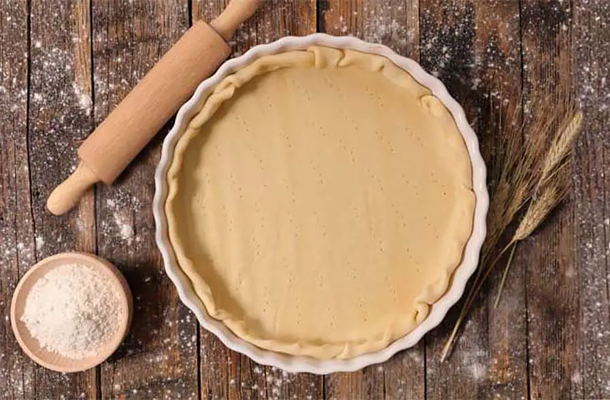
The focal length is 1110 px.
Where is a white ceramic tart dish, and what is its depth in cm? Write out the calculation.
Location: (319, 202)
Edges: (284, 368), (355, 39)
Size in pixels = sqrt((355 - 284)^2 + (368 - 39)^2) = 337 px
Physical size: about 27.6 cm
Distance = focal length * physical size / size in pixels = 1110 * 27.6 / 337 = 90.9 cm
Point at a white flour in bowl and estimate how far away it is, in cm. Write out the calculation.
Location: (73, 311)
Edges: (21, 320), (120, 302)
Size in pixels = sqrt((120 - 21)^2 + (320 - 302)^2) = 101 px
Physical size: about 8.3 cm
Distance = focal length * physical size / size in pixels = 1110 * 8.3 / 101 = 91.2 cm
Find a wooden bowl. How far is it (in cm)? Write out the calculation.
Location: (34, 343)
Edges: (26, 353), (115, 267)
Size in pixels = sqrt((115 - 26)^2 + (353 - 267)^2) = 124 px
Physical size: about 10.5 cm
Distance = focal length * physical size / size in pixels = 1110 * 10.5 / 124 = 94.0 cm
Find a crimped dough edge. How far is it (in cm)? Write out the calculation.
Location: (205, 290)
Edges: (257, 59), (355, 355)
Size in pixels = sqrt((355 - 257)^2 + (355 - 59)^2) = 312 px
Physical size: about 25.3 cm
Distance = focal length * physical size / size in pixels = 1110 * 25.3 / 312 = 90.0 cm
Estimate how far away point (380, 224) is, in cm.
90.9
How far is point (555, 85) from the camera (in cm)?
96.3
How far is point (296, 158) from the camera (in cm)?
91.0
